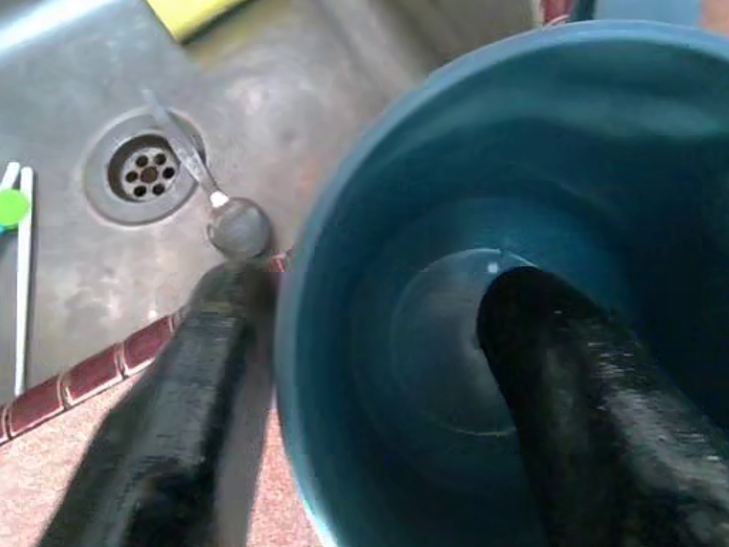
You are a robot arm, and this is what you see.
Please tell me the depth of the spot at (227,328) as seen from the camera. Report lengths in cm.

7.5 centimetres.

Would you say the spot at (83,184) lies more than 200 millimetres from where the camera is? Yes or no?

Yes.

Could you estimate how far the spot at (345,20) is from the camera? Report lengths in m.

0.381 metres.

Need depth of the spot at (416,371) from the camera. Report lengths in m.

0.130 metres.

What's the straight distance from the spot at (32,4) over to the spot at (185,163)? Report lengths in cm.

16.2 centimetres.

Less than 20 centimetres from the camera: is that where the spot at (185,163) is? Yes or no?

No.

